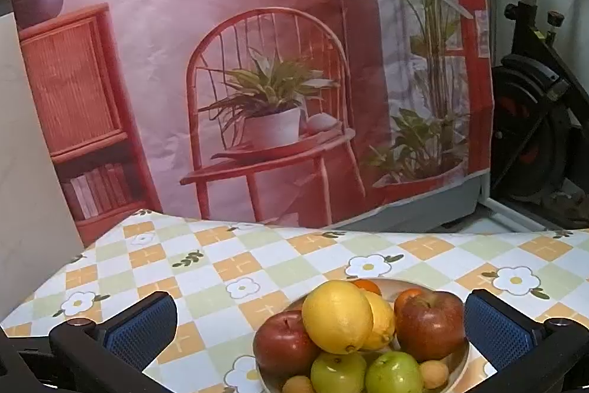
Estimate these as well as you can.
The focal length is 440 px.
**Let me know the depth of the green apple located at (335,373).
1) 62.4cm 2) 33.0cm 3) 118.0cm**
2)

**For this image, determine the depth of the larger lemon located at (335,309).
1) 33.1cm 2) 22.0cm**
1)

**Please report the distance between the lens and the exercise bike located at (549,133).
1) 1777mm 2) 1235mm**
2)

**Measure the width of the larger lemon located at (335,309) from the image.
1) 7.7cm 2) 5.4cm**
2)

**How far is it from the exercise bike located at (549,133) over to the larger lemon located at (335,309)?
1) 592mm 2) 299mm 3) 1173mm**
3)

